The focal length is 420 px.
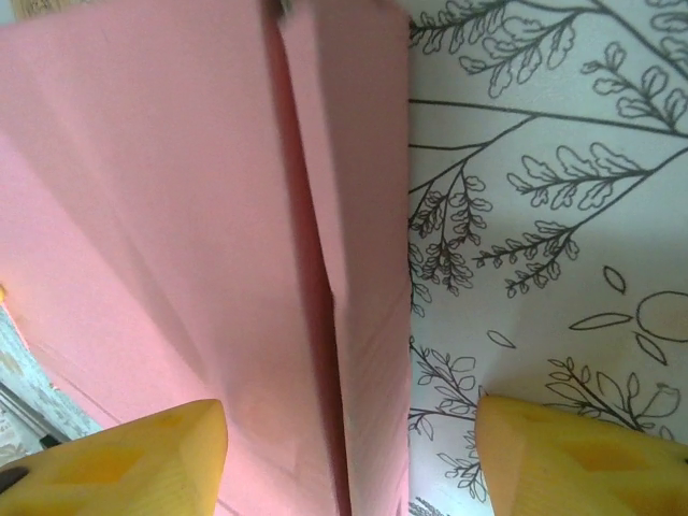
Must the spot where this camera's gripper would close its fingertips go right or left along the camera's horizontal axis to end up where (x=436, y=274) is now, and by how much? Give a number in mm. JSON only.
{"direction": "right", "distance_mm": 17}

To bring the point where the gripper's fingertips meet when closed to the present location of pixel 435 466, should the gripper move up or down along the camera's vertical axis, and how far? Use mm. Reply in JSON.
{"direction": "down", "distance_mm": 19}

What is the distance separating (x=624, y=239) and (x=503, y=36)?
0.035m

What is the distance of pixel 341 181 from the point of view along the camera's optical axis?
0.062 metres

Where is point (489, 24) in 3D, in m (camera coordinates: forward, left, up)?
(0.061, -0.021, 0.034)

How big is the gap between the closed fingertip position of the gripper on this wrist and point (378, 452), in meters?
0.013

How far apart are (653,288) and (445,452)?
64mm

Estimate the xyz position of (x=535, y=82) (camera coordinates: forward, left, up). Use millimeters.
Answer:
(61, -27, 26)

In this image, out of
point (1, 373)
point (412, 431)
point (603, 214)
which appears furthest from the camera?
point (1, 373)

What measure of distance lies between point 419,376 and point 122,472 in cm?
6.3

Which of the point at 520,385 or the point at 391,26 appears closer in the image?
the point at 391,26

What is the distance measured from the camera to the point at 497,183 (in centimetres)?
7.0

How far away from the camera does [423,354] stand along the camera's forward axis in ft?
0.312

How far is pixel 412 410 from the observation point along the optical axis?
0.105 m

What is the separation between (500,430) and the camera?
0.081 meters

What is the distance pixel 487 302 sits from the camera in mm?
80

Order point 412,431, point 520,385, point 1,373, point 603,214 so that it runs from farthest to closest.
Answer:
point 1,373, point 412,431, point 520,385, point 603,214

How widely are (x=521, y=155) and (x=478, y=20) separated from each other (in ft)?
0.069

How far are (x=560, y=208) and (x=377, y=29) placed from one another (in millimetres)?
39

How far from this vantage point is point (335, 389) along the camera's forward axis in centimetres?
9.0

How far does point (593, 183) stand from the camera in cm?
6.2

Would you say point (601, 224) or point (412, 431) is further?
point (412, 431)

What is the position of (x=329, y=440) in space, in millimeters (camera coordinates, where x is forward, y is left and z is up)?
(96, 4, -42)

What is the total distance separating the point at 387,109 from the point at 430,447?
0.084m

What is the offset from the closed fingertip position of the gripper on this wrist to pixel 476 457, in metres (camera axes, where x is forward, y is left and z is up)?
(0.006, -0.030, -0.012)

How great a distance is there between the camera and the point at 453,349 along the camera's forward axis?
0.294 ft

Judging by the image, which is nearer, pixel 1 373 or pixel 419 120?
pixel 419 120
